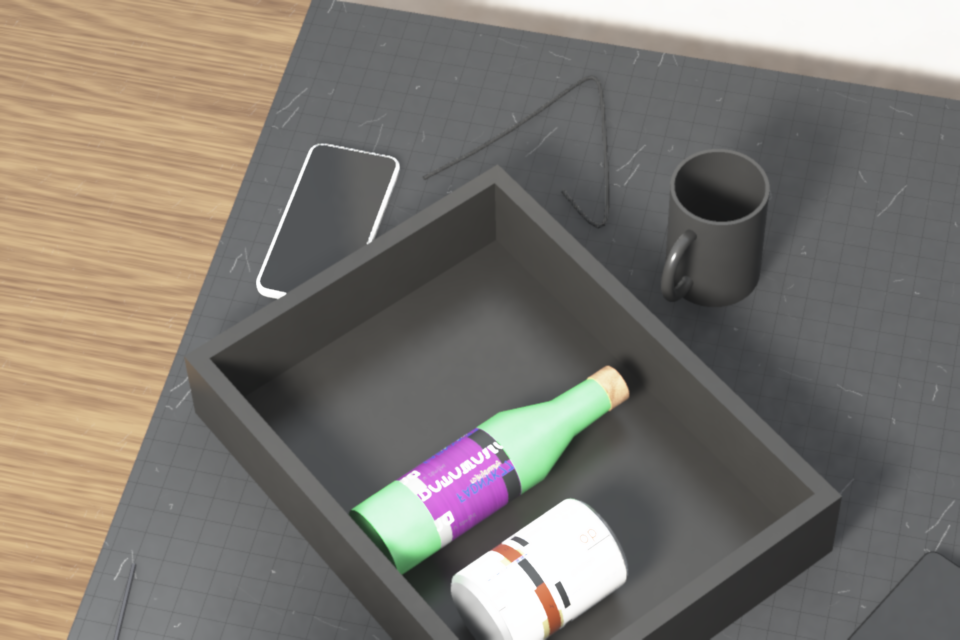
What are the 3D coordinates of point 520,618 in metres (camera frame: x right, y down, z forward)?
(0.028, 0.209, 1.754)

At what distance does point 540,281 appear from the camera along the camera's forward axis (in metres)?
2.01

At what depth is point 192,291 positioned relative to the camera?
2924 millimetres

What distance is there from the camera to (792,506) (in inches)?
72.46

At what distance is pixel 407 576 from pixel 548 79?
1.658 ft

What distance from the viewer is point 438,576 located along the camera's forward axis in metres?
1.85

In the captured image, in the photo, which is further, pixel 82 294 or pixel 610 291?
pixel 82 294

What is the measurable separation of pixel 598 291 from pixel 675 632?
0.966 feet

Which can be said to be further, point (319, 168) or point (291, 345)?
point (319, 168)

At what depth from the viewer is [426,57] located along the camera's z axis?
216.1 cm

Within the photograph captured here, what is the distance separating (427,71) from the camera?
2.15 m

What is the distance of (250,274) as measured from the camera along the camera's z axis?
2.02m

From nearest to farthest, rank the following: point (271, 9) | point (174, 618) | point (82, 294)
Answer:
point (174, 618), point (82, 294), point (271, 9)

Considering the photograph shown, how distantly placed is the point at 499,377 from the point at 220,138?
118.9cm

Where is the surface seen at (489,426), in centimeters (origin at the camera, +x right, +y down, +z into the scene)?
(0.7, 7.9, 185.8)

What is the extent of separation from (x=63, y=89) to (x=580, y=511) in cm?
151.1

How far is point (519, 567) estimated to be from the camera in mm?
1765
